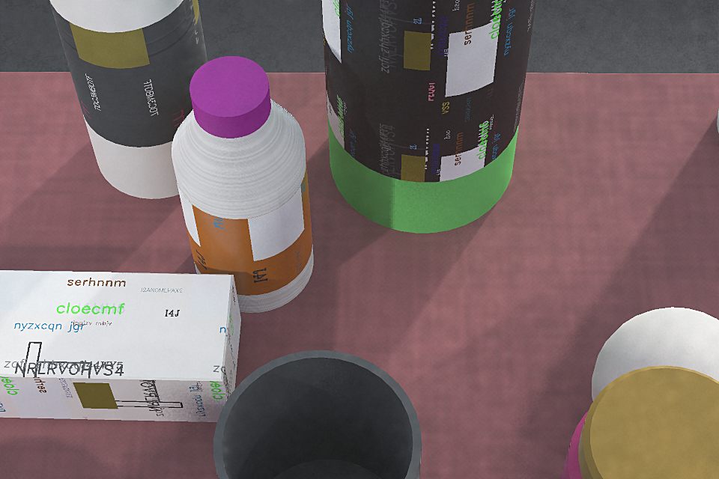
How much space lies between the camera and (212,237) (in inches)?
21.44

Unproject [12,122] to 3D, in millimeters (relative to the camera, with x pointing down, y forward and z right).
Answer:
(-58, 652, -171)

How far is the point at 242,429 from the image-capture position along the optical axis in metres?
0.484

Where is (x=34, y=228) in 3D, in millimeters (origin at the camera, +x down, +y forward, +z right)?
(-5, 617, -151)

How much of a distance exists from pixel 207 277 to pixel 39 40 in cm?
115.1

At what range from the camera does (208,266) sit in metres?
0.569

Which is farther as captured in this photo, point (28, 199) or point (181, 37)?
point (28, 199)

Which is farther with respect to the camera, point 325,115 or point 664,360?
point 325,115

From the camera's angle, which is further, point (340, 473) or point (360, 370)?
point (340, 473)

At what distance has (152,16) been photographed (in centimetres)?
52.8

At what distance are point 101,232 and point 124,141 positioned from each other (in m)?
0.050

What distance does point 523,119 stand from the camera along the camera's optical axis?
0.649m

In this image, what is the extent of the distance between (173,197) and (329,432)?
0.159 m

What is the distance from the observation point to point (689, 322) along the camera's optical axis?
513mm

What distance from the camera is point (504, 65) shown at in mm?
532

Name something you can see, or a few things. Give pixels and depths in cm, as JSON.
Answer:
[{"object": "bottle", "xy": [244, 185], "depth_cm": 51.5}]

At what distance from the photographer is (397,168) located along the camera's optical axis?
0.573m

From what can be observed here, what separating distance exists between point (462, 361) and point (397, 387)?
0.114m
